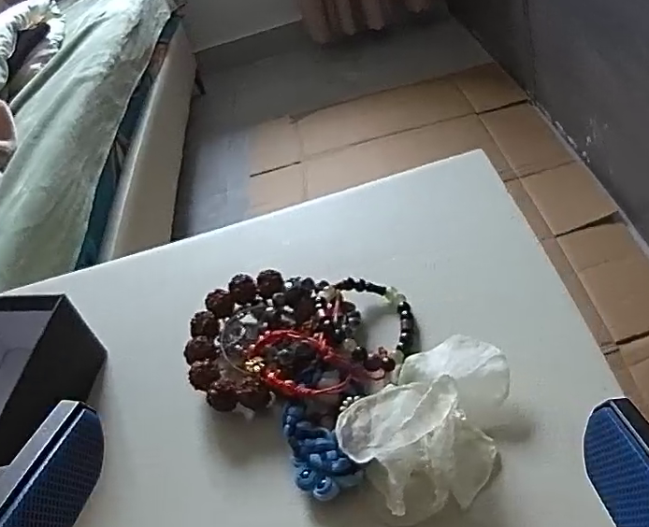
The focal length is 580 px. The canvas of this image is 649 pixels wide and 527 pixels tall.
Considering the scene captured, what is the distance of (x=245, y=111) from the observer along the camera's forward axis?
5.165 feet

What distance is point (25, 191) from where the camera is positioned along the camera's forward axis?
61.9 cm

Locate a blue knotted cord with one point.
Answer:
[319,451]

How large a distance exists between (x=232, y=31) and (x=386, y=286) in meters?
1.648

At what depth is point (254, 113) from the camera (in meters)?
1.549

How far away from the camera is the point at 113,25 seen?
1.067 m

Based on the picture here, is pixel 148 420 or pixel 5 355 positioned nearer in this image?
pixel 148 420

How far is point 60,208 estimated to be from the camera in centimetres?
65.1

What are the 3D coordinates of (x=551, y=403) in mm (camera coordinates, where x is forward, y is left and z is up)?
(261, -110, -69)

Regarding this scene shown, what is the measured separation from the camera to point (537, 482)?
0.772ft

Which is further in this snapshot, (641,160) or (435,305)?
(641,160)

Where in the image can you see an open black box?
[0,383]

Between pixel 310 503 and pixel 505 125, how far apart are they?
3.632ft

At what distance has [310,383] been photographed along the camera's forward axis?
296 mm

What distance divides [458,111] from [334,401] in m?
1.133

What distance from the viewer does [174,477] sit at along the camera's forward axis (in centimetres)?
29.3

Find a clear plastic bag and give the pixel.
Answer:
(431, 430)

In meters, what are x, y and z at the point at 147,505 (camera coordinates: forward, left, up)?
(0.284, 0.096, -0.131)

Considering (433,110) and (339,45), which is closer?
(433,110)

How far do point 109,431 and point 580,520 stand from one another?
0.267 meters
